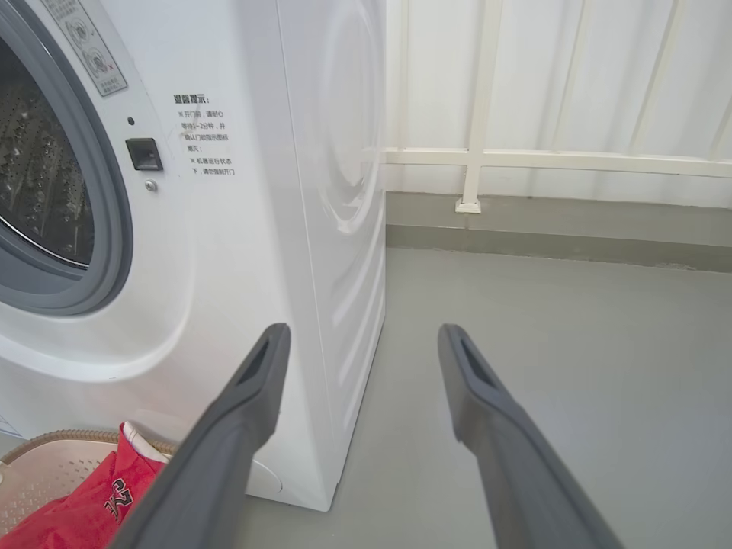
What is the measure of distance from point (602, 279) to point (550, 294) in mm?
153

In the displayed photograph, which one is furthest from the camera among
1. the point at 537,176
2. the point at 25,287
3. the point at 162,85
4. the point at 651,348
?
the point at 537,176

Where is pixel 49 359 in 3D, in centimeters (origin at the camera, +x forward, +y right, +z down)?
(41.3, -37.3, 10.0)

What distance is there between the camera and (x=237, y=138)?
21.2 centimetres

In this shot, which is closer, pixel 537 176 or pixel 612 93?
pixel 612 93

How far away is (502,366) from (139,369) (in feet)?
1.894

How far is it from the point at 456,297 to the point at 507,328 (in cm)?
13.0

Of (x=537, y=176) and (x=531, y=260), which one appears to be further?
(x=537, y=176)

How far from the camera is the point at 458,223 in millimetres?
1011

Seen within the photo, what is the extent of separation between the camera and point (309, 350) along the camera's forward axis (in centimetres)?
32.9

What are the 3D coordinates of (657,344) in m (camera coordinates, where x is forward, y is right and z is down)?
(0.711, 0.556, 0.133)

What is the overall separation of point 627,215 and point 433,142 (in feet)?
1.876

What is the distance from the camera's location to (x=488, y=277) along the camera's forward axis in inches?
35.82

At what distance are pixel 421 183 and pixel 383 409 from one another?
2.369ft

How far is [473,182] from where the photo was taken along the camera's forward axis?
101.5 centimetres

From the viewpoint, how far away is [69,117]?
24.3 centimetres

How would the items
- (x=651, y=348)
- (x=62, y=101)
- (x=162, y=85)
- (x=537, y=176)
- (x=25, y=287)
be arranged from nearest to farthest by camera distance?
(x=162, y=85), (x=62, y=101), (x=25, y=287), (x=651, y=348), (x=537, y=176)

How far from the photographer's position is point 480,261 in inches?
38.35

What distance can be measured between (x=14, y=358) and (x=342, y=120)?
0.469 meters

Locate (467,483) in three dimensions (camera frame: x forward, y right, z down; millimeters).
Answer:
(502, 136, 283)

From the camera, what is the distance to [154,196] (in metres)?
0.268

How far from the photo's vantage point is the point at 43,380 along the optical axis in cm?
41.7

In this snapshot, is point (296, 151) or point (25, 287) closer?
point (296, 151)
